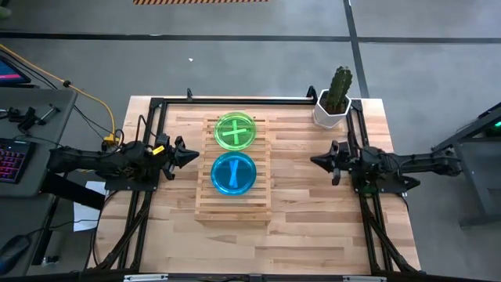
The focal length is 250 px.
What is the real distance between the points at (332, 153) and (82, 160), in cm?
85.7
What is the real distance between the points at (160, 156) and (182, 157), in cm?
7.3
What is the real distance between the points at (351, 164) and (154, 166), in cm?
67.6
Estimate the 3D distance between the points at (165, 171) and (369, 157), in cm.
64.2
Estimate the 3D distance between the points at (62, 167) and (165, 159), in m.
0.35
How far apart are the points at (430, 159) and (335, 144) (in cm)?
30.9
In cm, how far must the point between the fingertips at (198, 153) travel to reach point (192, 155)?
1.9
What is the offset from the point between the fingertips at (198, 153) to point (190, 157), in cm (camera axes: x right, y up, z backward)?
-2.5, -1.3, 0.5
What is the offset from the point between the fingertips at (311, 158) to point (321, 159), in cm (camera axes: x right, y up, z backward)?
3.2, -0.1, 1.9
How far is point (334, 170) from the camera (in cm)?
82.8
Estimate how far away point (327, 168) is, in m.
0.90
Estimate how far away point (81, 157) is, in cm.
82.8
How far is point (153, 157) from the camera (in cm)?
83.1
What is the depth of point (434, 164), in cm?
83.6
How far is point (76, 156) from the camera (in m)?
0.83
